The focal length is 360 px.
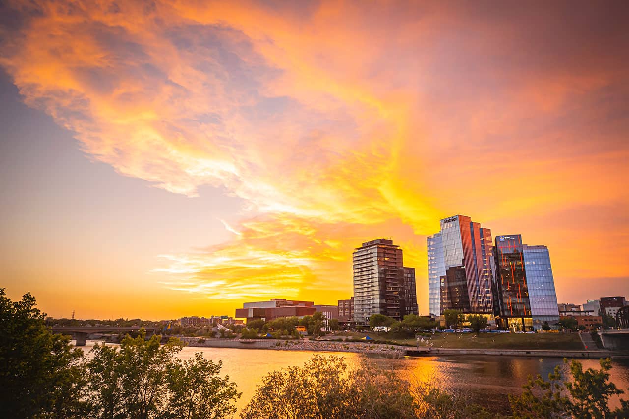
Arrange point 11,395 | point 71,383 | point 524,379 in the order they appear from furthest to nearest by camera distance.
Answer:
point 524,379 > point 71,383 > point 11,395

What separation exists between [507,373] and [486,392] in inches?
989

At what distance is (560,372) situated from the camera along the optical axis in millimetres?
70312

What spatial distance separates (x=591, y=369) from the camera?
62.0ft

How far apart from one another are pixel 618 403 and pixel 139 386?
55676mm

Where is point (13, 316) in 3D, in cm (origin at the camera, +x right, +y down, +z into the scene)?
(-1471, 524, 1767)

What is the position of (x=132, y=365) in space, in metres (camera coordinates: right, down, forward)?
(-10.65, 9.10, 21.19)

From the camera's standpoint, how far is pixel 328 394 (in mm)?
23188

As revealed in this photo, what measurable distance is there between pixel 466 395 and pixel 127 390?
2116 centimetres

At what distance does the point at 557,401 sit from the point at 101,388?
2518 centimetres

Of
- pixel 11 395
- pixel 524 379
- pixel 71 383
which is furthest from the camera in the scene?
pixel 524 379

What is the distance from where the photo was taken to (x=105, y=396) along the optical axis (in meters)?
19.8

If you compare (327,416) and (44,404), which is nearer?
(44,404)

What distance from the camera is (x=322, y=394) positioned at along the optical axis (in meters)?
23.6

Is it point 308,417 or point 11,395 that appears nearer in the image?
point 11,395

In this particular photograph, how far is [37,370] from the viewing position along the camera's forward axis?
17.4 metres

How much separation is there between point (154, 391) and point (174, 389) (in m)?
1.28

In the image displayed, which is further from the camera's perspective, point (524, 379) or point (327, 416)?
point (524, 379)

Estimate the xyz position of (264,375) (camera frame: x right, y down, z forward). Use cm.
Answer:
(-1052, 3497, 7638)

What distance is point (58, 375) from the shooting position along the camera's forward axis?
1828cm

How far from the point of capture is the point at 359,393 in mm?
23609

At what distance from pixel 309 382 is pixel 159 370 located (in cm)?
976

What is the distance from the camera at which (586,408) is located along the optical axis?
18.1 meters
